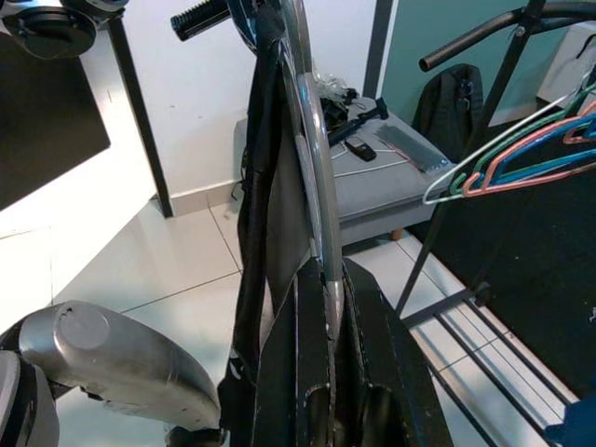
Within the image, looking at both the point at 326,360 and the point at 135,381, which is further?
the point at 135,381

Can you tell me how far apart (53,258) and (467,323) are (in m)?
1.246

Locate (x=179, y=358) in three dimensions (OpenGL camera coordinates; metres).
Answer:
(-0.150, -0.174, -0.468)

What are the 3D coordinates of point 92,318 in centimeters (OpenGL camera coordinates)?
(-21.4, -10.1, -38.4)

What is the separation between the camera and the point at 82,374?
358mm

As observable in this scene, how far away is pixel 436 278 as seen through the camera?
1.196 meters

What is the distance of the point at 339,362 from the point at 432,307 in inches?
42.62

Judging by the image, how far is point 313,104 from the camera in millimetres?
87

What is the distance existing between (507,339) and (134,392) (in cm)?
96.0

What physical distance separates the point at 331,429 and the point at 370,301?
0.026 meters

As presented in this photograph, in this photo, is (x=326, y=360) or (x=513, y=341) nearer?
(x=326, y=360)

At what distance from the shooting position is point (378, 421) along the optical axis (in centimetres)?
6.7

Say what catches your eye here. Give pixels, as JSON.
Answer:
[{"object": "hanger", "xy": [472, 184]}]

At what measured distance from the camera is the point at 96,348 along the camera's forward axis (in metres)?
0.366

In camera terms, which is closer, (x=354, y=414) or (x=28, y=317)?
(x=354, y=414)

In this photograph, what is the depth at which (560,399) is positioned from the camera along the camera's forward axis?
0.903 m

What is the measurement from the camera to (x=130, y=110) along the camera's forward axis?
1.127 m

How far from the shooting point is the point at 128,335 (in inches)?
16.04
